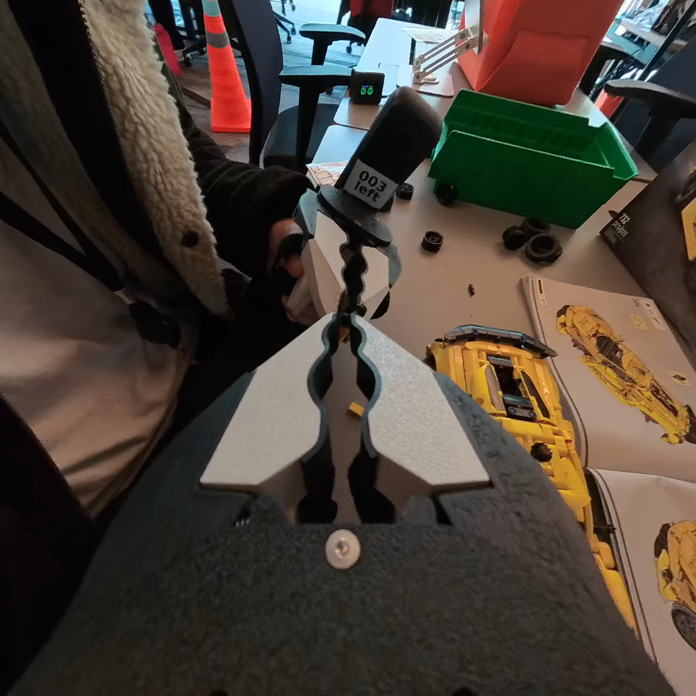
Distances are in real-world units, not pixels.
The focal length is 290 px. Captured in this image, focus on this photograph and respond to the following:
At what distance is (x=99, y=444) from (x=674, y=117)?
1.21 metres

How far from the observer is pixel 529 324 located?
381 millimetres

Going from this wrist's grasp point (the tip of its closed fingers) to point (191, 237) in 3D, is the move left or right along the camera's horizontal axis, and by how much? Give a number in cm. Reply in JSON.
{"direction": "left", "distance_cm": 12.7}

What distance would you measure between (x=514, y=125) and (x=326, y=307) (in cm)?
68.1

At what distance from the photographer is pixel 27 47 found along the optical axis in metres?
0.14

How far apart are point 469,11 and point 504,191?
73.7 centimetres

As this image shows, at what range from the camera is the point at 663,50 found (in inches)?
70.98

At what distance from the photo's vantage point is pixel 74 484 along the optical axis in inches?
8.78

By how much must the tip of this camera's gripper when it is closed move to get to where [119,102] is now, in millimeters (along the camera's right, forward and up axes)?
(-132, 18, 128)

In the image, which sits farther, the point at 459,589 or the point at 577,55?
the point at 577,55

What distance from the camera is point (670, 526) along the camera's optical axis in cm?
24.8

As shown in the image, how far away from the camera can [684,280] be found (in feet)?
1.29

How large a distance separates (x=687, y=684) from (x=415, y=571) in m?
0.34

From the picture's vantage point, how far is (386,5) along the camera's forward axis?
209.9cm

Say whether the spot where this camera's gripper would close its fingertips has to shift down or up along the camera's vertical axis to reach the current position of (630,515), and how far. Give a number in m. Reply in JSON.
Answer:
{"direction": "down", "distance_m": 0.157}

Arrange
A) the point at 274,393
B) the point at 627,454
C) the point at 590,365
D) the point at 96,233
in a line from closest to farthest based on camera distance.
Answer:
1. the point at 274,393
2. the point at 96,233
3. the point at 627,454
4. the point at 590,365

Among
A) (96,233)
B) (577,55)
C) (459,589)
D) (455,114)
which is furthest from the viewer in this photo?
(577,55)

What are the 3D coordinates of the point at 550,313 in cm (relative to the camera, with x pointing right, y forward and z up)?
(27.0, 38.8, 4.7)

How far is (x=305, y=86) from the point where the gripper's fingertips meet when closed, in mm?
940

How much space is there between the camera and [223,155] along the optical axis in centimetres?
34.4

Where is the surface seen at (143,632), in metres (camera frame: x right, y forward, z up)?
(-0.029, 0.041, -0.040)

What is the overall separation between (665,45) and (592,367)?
289.1cm

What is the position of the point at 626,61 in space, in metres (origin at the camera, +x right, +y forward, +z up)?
(2.252, 2.358, 2.311)

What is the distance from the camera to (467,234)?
0.48m

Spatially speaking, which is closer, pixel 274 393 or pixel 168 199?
pixel 274 393

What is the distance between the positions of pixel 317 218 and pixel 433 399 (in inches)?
6.38
